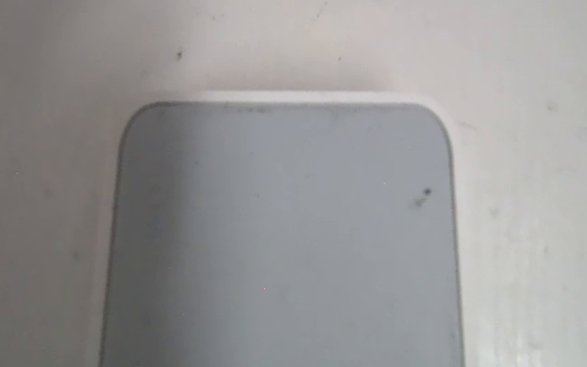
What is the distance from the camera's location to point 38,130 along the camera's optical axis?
0.378ft

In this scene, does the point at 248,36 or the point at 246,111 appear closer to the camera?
the point at 246,111

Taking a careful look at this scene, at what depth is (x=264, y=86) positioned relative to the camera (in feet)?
0.378

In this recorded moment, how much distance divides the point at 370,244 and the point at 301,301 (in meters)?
0.016

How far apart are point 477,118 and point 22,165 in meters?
0.112

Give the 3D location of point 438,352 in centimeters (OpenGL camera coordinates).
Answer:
(2.5, -2.8, -8.4)

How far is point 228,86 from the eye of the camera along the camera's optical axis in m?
0.116

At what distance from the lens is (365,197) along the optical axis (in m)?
0.090

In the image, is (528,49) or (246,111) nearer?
(246,111)

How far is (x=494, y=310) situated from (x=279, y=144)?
0.059 m

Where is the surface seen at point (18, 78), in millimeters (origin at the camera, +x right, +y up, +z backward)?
(-72, 26, -118)

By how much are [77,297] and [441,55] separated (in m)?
0.103

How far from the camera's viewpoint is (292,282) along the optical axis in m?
0.086

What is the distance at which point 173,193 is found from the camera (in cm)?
8.9

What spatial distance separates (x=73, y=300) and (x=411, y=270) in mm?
77

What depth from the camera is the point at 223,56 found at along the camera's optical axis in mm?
117

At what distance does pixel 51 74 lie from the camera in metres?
0.118

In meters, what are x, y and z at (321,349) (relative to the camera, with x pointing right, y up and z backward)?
(0.005, -0.028, -0.083)

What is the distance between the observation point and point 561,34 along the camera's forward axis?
0.116 metres

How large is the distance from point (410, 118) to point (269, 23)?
4.7cm
